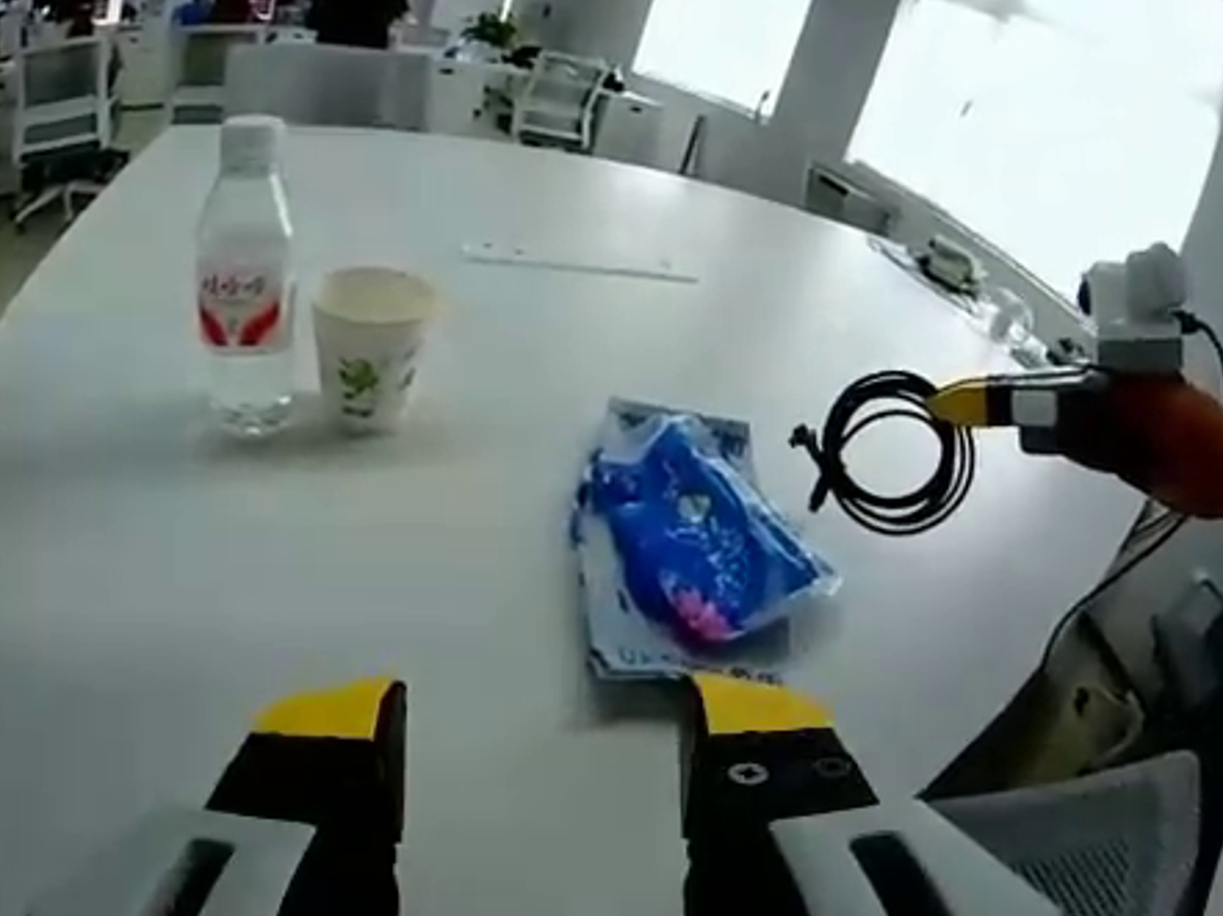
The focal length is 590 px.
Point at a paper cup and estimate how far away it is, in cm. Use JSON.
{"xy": [380, 294], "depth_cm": 33.5}
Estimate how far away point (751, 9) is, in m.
2.888
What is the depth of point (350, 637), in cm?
23.2
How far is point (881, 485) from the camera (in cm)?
43.1
